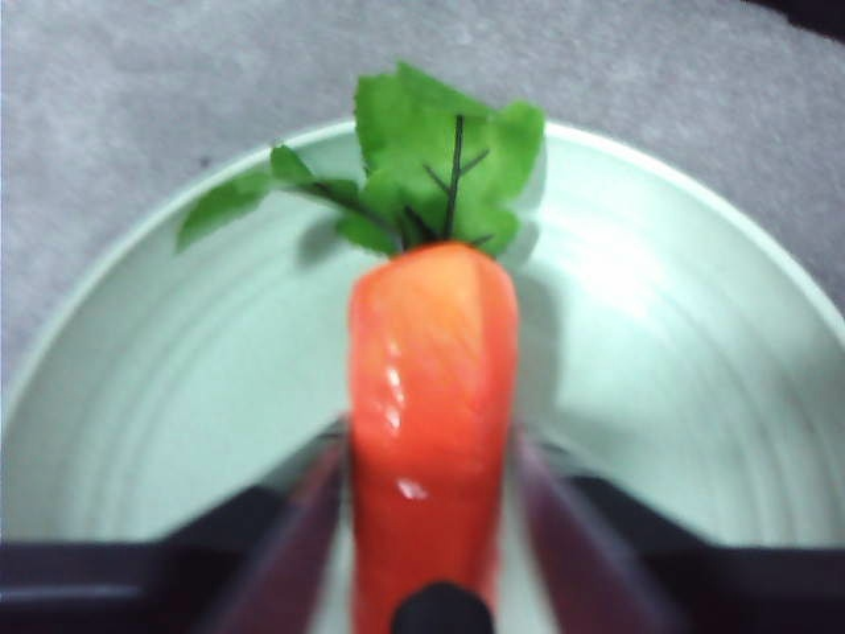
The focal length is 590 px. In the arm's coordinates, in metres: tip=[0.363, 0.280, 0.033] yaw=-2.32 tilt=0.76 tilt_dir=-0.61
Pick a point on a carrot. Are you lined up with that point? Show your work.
Carrot: pixel (429, 383)
Where the gripper would land if lowered vertically: (432, 430)
Offset right in the image ≈ 0.002 m
Offset up in the image ≈ 0.005 m
Image right, in the arm's axes = (cos(yaw), sin(yaw)) = (cos(-2.32), sin(-2.32)) = (-0.681, -0.732)
Image up, in the arm's axes = (-sin(yaw), cos(yaw)) = (0.732, -0.681)
Move = offset right × image right + offset up × image up = 0.002 × (-0.681, -0.732) + 0.005 × (0.732, -0.681) = (0.002, -0.005) m
Target = tip + move = (0.363, 0.280) + (0.002, -0.005) = (0.365, 0.275) m
Length of the move = √(0.002² + (-0.005)²) = 0.005 m
Lined up (within 0.02 m)? 0.005 < 0.02, so yes
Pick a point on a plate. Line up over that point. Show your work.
Plate: pixel (660, 332)
Where the gripper would land if lowered vertically: (432, 430)
Offset right in the image ≈ 0.055 m
Offset up in the image ≈ 0.027 m
Image right, in the arm's axes = (cos(yaw), sin(yaw)) = (cos(-2.32), sin(-2.32)) = (-0.681, -0.732)
Image up, in the arm's axes = (-sin(yaw), cos(yaw)) = (0.732, -0.681)
Move = offset right × image right + offset up × image up = 0.055 × (-0.681, -0.732) + 0.027 × (0.732, -0.681) = (-0.018, -0.059) m
Target = tip + move = (0.363, 0.280) + (-0.018, -0.059) = (0.345, 0.221) m
Length of the move = √((-0.018)² + (-0.059)²) = 0.062 m
Lined up already (within 0.02 m)? 0.062 ≥ 0.02, so no
